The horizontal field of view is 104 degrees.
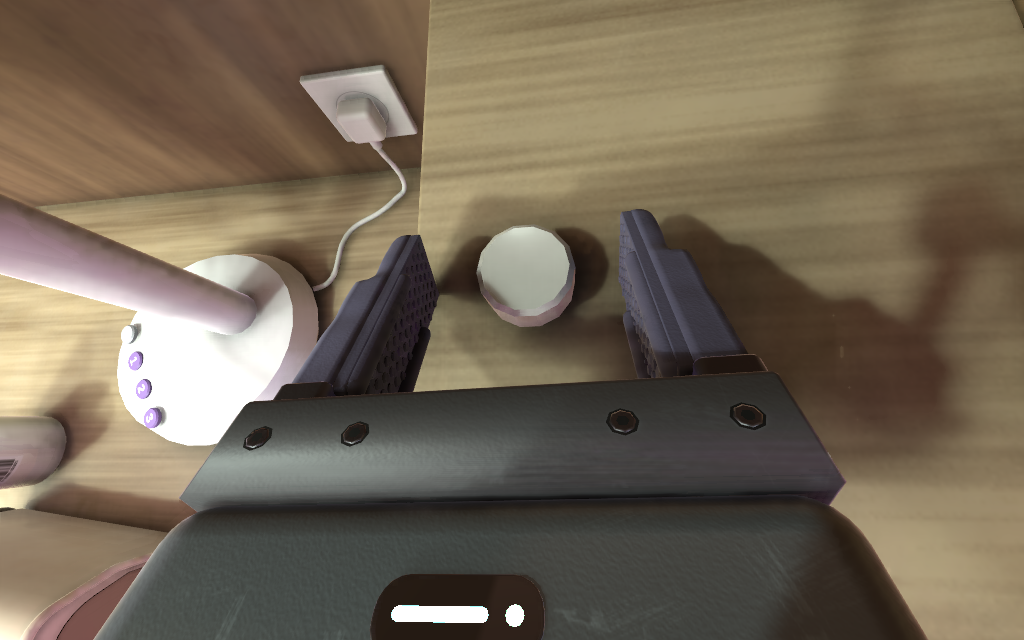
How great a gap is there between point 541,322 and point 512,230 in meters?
0.036

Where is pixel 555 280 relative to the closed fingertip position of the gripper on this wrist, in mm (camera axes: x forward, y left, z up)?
(-10, -12, -10)

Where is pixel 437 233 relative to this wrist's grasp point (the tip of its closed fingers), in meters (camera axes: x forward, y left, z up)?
(0.024, 0.037, 0.014)

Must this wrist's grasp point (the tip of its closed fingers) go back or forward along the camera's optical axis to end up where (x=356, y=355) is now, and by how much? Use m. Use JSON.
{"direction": "back", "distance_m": 0.053}

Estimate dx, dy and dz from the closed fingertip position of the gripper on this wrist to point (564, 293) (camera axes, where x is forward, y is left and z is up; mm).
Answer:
(-10, -15, -15)

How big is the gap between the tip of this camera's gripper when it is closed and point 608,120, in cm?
8.0

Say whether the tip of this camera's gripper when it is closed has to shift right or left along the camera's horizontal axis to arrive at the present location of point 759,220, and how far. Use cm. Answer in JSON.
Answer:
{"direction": "right", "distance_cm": 9.3}

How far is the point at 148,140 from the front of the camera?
1.498 ft

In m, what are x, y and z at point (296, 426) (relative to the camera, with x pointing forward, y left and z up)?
(0.070, 0.037, -0.018)

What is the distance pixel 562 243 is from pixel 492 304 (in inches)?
1.32

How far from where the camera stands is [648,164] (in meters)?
0.170

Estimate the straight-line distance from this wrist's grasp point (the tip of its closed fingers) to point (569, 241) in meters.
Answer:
0.026

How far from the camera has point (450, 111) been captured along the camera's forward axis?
0.628ft

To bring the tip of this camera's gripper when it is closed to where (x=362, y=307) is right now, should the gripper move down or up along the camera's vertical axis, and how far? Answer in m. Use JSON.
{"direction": "down", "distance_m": 0.020}

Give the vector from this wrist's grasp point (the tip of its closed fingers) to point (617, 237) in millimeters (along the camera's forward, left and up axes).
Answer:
(12, -39, 10)

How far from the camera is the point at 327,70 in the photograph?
36.9cm

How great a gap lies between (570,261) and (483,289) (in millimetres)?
33

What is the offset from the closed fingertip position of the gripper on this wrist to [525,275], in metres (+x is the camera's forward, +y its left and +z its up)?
(-0.008, -0.001, -0.008)

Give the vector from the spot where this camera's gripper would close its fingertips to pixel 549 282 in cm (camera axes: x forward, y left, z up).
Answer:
(-1.0, -0.9, -1.1)

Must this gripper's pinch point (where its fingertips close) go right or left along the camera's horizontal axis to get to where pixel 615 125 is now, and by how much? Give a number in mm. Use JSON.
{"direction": "right", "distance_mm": 42}
